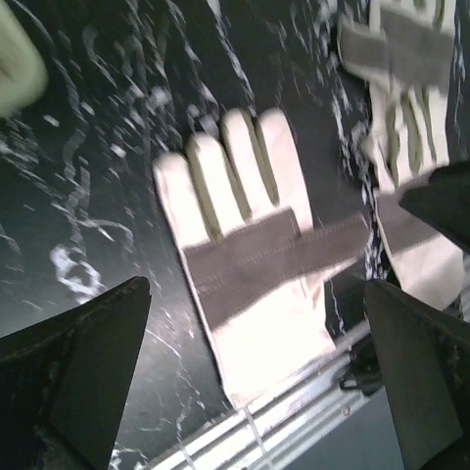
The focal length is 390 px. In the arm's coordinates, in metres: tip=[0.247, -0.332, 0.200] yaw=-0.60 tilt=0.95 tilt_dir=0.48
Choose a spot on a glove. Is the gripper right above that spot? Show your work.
Glove: at (258, 264)
Spot straight below the gripper: (133, 247)
Gap right in the image ≈ 0.114 m
Gap up in the image ≈ -0.021 m
Image right, in the arm's axes = (cos(yaw), sin(yaw)) = (cos(-0.60), sin(-0.60)) = (0.825, -0.565)
Image up, in the arm's axes = (-sin(yaw), cos(yaw)) = (0.565, 0.825)
Move = gap right × image right + gap up × image up = 0.114 × (0.825, -0.565) + (-0.021) × (0.565, 0.825) = (0.082, -0.082) m
Goal = tip + move = (0.247, -0.332) + (0.082, -0.082) = (0.329, -0.414) m
Length of the move = √(0.082² + (-0.082)²) = 0.116 m
Lined up (within 0.02 m)? 0.116 ≥ 0.02, so no
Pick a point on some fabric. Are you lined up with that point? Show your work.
Fabric: at (399, 53)
Spot straight below the gripper: (133, 247)
Gap right in the image ≈ 0.288 m
Gap up in the image ≈ 0.204 m
Image right, in the arm's axes = (cos(yaw), sin(yaw)) = (cos(-0.60), sin(-0.60)) = (0.825, -0.565)
Image up, in the arm's axes = (-sin(yaw), cos(yaw)) = (0.565, 0.825)
Move = gap right × image right + gap up × image up = 0.288 × (0.825, -0.565) + 0.204 × (0.565, 0.825) = (0.353, 0.006) m
Goal = tip + move = (0.247, -0.332) + (0.353, 0.006) = (0.600, -0.326) m
Length of the move = √(0.353² + 0.006²) = 0.353 m
Lined up (within 0.02 m)? 0.353 ≥ 0.02, so no
